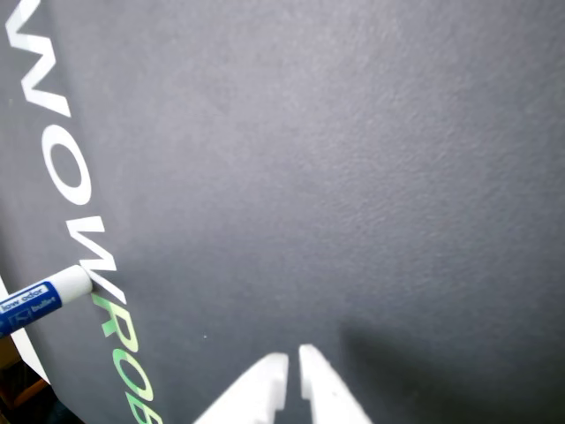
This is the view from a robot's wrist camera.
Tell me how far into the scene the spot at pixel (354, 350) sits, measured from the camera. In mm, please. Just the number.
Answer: 93
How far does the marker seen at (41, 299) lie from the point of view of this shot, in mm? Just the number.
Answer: 155
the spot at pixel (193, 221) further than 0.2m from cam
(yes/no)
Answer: no
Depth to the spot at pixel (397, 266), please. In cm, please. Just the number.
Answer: 7.6
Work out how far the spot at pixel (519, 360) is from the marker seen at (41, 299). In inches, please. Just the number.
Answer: 7.7
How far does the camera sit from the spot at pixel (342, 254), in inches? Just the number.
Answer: 3.3
